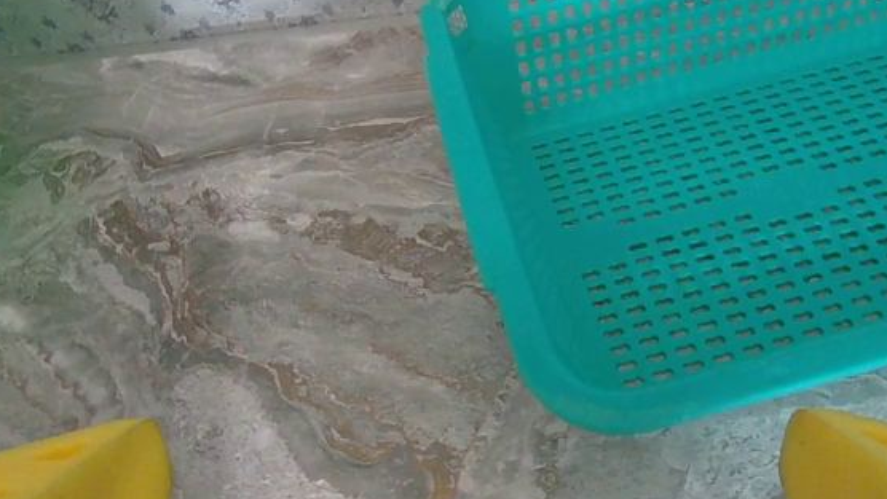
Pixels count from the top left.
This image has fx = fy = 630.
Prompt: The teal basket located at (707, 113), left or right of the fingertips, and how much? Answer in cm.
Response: 15.1 cm to the right

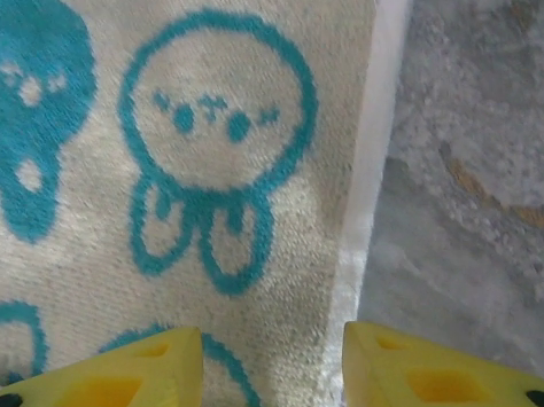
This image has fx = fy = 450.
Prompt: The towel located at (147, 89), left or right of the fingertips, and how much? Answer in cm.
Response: 3.2 cm to the left

